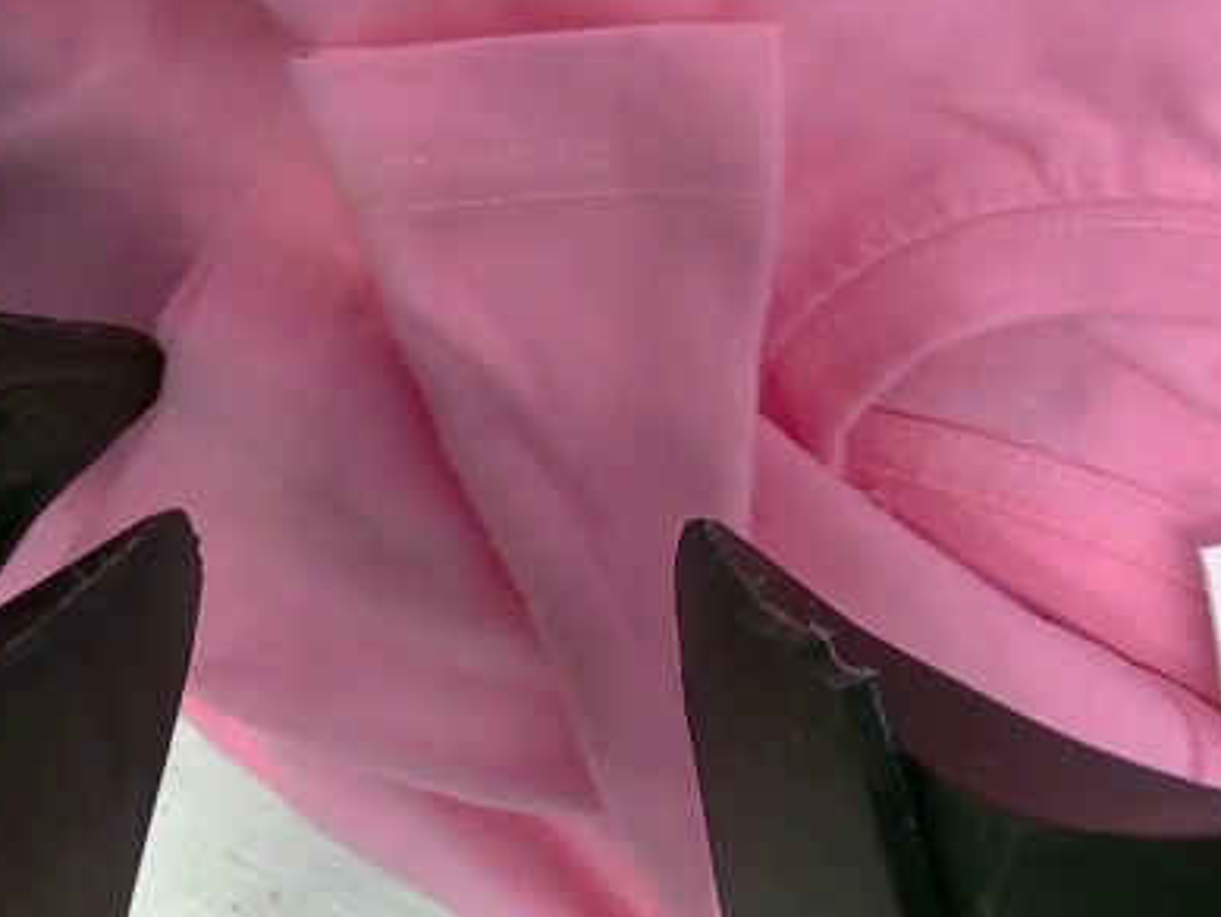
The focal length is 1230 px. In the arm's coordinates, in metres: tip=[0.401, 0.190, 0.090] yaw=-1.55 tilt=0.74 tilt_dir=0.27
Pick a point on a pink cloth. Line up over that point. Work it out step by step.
Pink cloth: at (855, 98)
Spot straight below the gripper: (476, 500)
Gap right in the picture ≈ 0.049 m
Gap up in the picture ≈ 0.055 m
Picture right, in the arm's axes = (cos(yaw), sin(yaw)) = (cos(-1.55), sin(-1.55)) = (0.021, -1.000)
Picture up, in the arm's axes = (-sin(yaw), cos(yaw)) = (1.000, 0.021)
Move = gap right · picture right + gap up · picture up = 0.049 · (0.021, -1.000) + 0.055 · (1.000, 0.021) = (0.056, -0.048) m
Target = tip + move = (0.401, 0.190) + (0.056, -0.048) = (0.457, 0.142) m
Distance to move = √(0.056² + (-0.048)²) = 0.074 m
Lined up before moving (within 0.02 m)? 0.074 ≥ 0.02, so no
